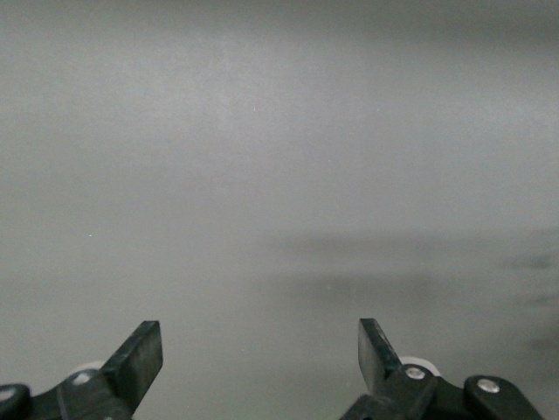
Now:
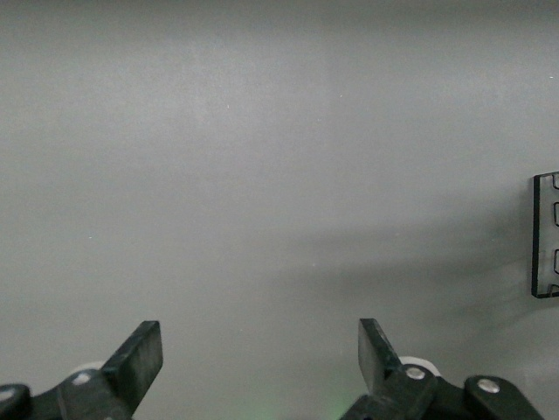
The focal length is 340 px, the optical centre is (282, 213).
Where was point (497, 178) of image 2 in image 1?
[536, 214]
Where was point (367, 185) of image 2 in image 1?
[395, 208]
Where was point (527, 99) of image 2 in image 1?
out of view
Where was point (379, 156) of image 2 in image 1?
[412, 178]
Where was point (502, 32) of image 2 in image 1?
out of view
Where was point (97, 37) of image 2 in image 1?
[120, 20]
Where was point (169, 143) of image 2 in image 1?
[186, 142]
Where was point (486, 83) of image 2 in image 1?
[536, 111]
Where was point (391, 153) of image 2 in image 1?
[425, 177]
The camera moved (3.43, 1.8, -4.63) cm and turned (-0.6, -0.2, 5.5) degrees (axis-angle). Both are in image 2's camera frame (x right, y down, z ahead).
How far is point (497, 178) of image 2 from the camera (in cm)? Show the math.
In image 1: (536, 214)
Lens distortion: small
Corrected for the turn = (536, 214) rotated by (0.6, 0.2, -5.5) degrees = (537, 186)
Shift in x = 537 - 497 = 40 px
Pixels from centre = 537 - 282 = 255 px
Depth = (focal length * move right - pixels from centre * move ahead) / shift = (340 * 3.43 - 255 * (-4.63)) / 40 = (1166.2 - (-1180.65)) / 40 = 2346.85 / 40 = 58.7 cm
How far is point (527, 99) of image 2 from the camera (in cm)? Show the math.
In image 1: out of view, so can't triangulate
Depth: about 55.8 cm
